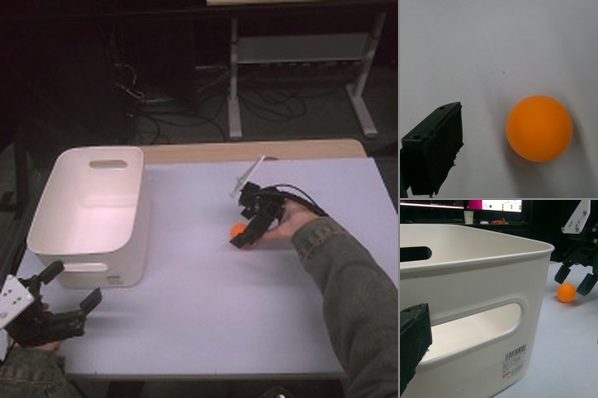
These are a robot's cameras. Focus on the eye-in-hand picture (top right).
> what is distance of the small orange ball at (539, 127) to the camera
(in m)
0.096 m
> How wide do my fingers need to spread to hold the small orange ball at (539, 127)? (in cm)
3.9 cm
